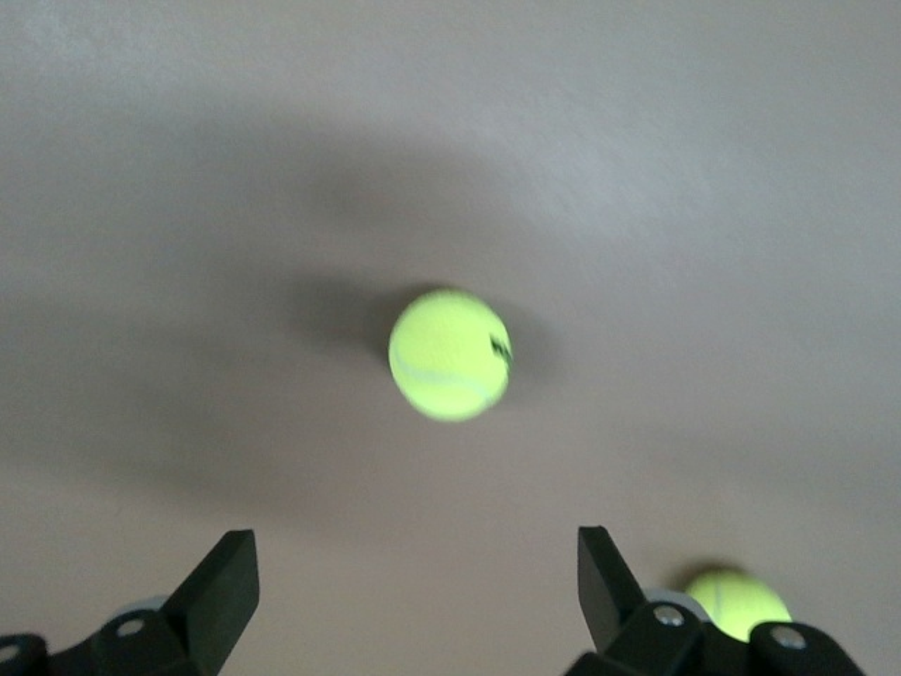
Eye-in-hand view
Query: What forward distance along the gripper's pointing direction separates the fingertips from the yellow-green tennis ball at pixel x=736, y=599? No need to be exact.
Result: approx. 16 cm
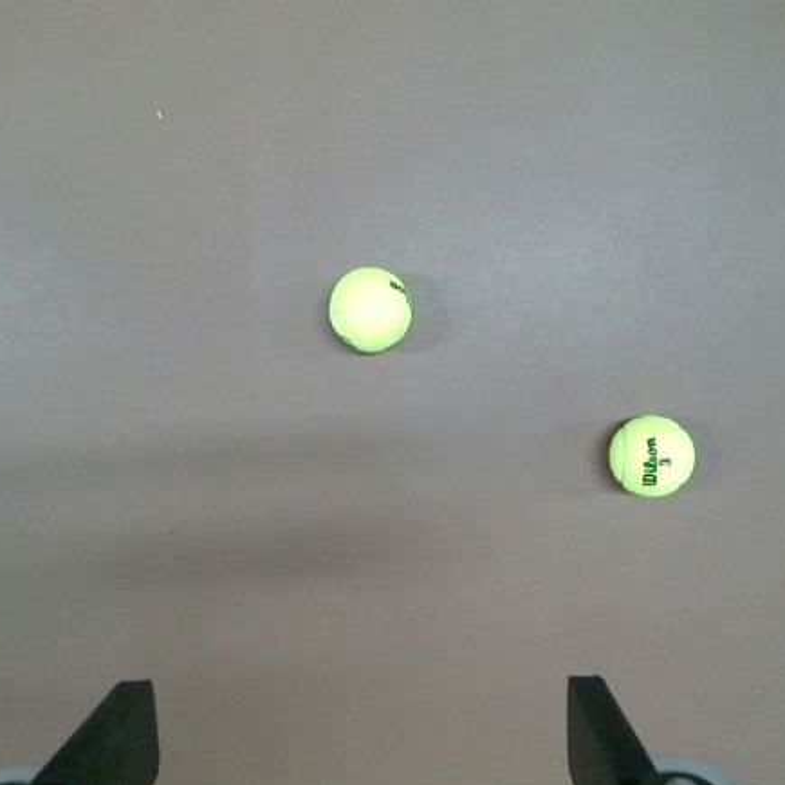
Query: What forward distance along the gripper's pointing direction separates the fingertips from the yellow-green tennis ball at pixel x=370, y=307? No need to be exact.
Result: approx. 40 cm
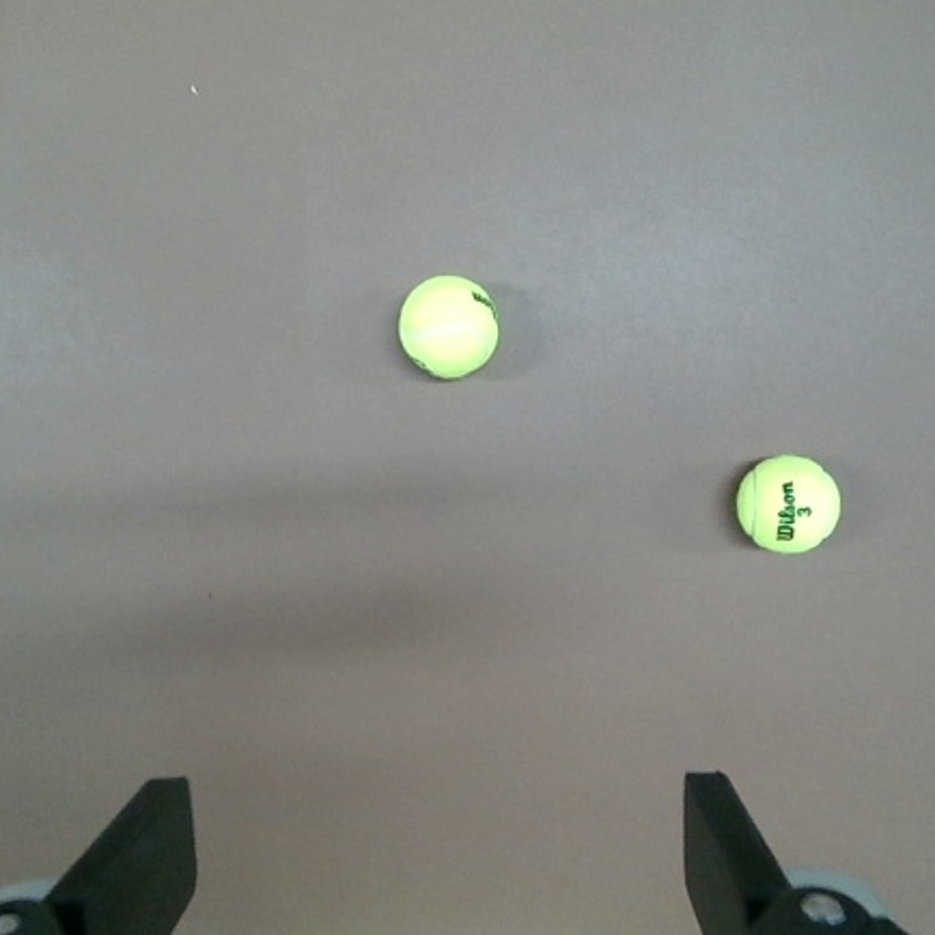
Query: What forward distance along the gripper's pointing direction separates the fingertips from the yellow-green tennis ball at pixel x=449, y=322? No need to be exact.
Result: approx. 39 cm
